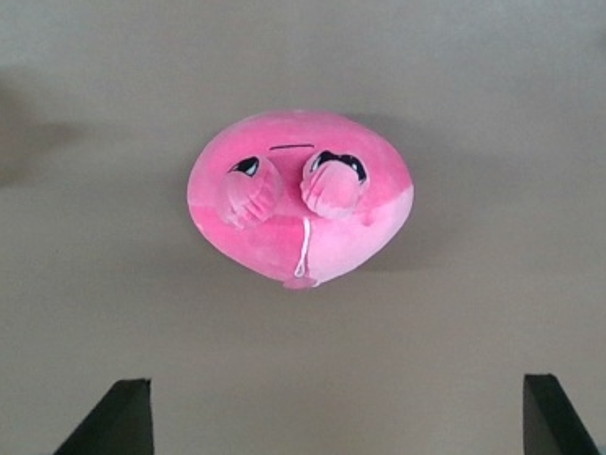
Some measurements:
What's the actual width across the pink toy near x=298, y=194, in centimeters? roughly 16.8cm
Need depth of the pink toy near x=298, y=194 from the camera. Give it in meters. roughly 0.471m
